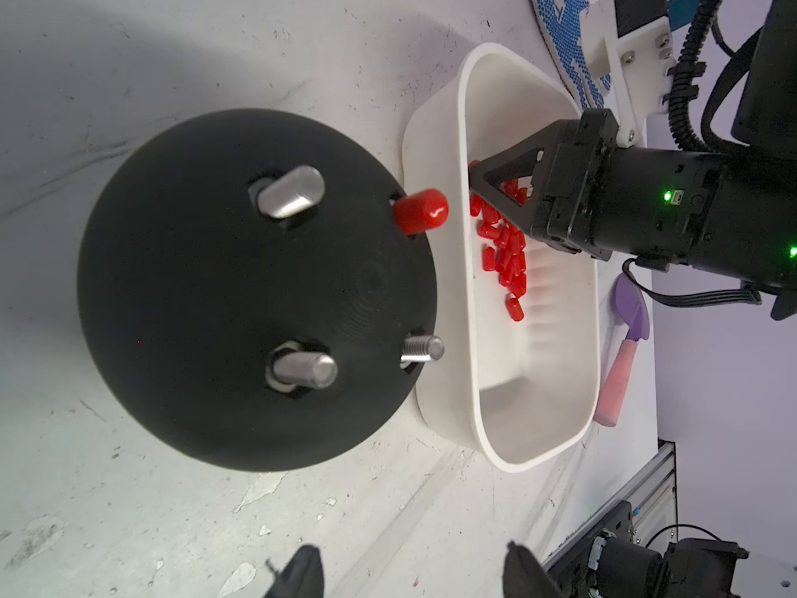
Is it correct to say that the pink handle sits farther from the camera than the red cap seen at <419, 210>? yes
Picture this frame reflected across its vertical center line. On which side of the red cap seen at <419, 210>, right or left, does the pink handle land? left
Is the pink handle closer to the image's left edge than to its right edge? no
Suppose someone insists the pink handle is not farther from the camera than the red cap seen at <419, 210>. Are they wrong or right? wrong
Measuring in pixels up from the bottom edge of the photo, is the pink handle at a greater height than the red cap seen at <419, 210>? no
